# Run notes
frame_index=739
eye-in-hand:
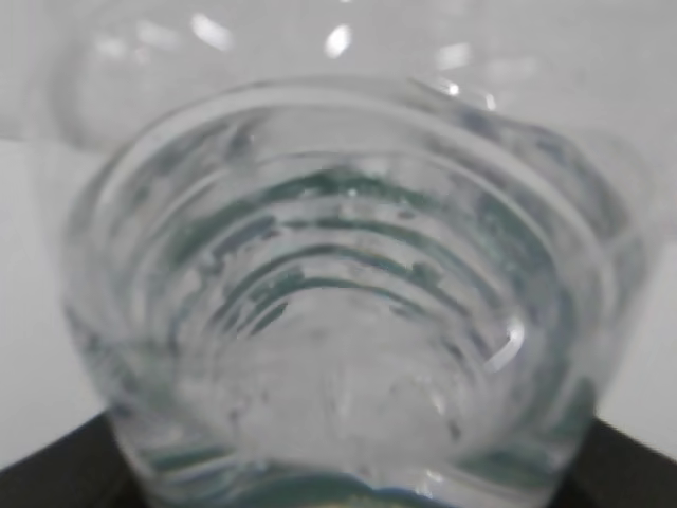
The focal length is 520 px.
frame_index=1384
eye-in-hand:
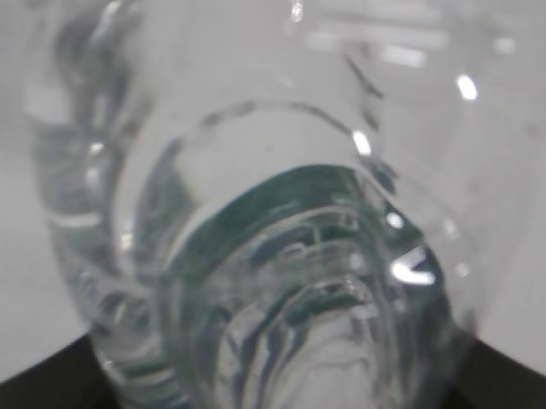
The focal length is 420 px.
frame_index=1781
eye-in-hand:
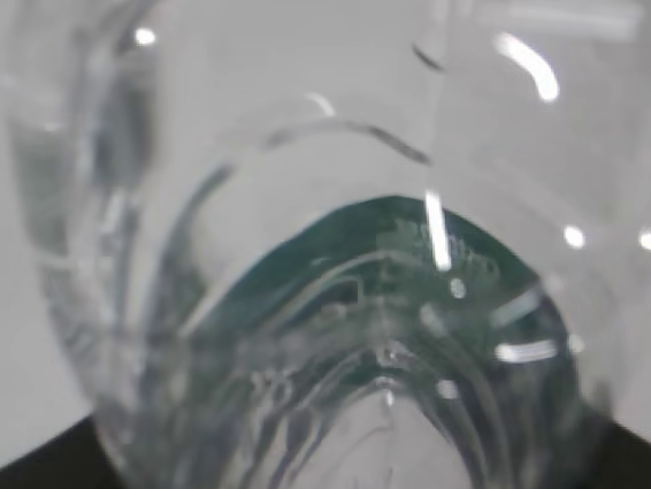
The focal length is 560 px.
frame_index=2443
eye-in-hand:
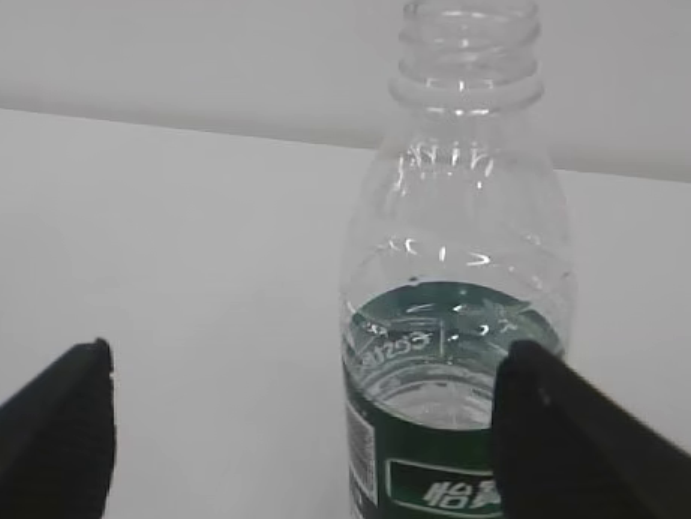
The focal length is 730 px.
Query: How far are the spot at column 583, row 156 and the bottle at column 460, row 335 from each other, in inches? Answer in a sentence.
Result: The actual distance between the spot at column 583, row 156 and the bottle at column 460, row 335 is close to 13 inches.
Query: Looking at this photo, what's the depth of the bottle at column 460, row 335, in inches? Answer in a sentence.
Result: Along the camera's viewing axis, the bottle at column 460, row 335 is 7 inches out.
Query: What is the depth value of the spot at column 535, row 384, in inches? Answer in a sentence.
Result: The camera is separated from the spot at column 535, row 384 by 4 inches.
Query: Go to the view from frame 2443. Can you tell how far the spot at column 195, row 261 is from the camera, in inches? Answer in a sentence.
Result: The z-distance from the camera to the spot at column 195, row 261 is 15 inches.
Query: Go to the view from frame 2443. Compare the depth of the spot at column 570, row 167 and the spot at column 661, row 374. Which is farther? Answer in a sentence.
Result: In terms of distance to the camera, between the spot at column 570, row 167 and the spot at column 661, row 374 the larger belongs to the spot at column 570, row 167.
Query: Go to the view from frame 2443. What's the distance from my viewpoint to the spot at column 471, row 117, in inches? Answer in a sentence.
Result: The spot at column 471, row 117 sits 6 inches from the camera.
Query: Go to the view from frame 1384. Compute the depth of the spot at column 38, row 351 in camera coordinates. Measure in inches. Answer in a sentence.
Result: The image puts the spot at column 38, row 351 at a depth of 11 inches.
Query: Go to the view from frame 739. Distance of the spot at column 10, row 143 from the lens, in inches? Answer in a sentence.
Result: Relative to the camera, the spot at column 10, row 143 sits at a depth of 14 inches.
